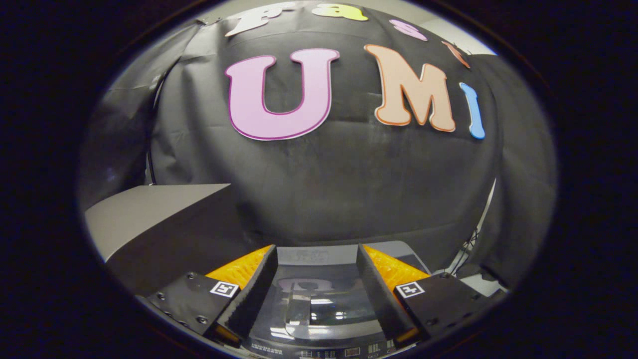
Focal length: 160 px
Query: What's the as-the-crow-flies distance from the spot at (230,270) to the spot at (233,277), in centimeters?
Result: about 1.0 centimeters
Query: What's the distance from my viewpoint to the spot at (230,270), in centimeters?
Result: about 8.0 centimeters
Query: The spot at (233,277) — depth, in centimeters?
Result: about 7.3 centimeters
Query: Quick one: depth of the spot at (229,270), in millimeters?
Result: about 80 millimeters
